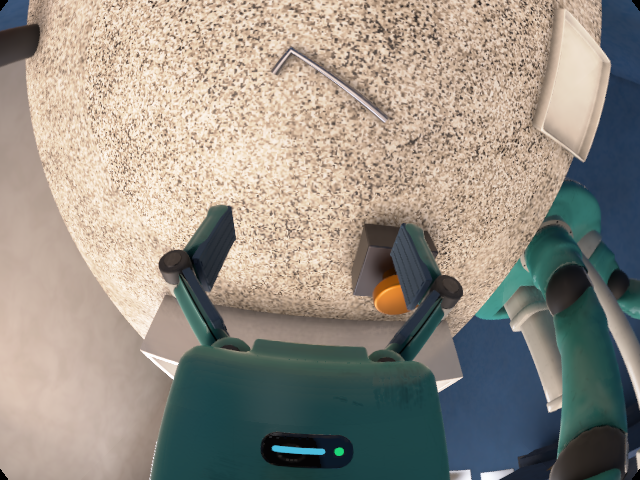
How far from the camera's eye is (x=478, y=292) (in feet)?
1.111

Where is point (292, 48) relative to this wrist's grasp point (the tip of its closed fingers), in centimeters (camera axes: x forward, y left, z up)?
(0.7, 1.9, 14.5)

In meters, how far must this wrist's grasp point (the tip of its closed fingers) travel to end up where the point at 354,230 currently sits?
0.135

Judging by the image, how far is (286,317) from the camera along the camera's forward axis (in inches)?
14.59

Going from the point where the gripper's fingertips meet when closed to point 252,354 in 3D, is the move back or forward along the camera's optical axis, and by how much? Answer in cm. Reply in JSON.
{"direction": "back", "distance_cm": 8.2}

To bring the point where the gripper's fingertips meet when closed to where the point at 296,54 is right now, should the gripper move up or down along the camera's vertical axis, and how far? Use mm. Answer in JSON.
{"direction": "up", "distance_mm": 140}

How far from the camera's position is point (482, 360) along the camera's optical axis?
167.0 cm

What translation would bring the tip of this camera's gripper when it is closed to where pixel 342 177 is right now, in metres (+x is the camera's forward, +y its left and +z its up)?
(0.088, -0.024, 0.055)

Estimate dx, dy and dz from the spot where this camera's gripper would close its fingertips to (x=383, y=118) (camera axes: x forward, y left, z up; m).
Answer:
(0.042, -0.056, 0.097)

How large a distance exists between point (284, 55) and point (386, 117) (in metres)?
0.100

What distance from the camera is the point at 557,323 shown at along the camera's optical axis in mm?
231

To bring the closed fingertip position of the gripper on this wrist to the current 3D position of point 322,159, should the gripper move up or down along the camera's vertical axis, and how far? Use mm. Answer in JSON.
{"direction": "up", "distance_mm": 69}

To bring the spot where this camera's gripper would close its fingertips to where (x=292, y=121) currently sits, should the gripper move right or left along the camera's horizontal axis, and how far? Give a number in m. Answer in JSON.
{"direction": "left", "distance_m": 0.022}

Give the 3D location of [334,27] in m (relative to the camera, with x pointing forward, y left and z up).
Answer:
(0.136, -0.012, 0.170)

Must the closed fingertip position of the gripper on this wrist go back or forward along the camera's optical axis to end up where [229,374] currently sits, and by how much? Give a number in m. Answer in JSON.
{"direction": "back", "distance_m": 0.090}

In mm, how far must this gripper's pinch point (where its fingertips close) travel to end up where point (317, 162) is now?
104

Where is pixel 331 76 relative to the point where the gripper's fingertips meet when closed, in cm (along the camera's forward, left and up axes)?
(2.2, -1.2, 12.4)

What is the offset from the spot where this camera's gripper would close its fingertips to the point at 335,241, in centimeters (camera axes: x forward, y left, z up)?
(13.9, -2.1, -0.8)
